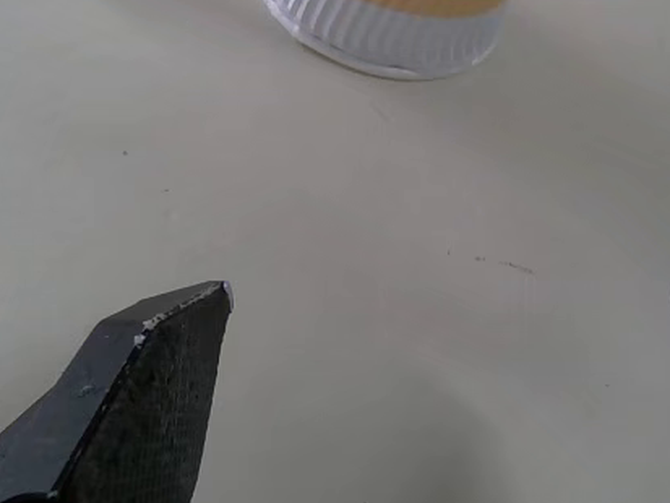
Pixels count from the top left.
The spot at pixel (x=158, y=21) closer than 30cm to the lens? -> yes
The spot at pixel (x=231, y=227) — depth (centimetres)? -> 13.6cm
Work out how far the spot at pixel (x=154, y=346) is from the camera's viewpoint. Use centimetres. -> 7.4cm
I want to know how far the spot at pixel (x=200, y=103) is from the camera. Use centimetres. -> 15.3cm
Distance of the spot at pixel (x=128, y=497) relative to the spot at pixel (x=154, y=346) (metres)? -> 0.016m
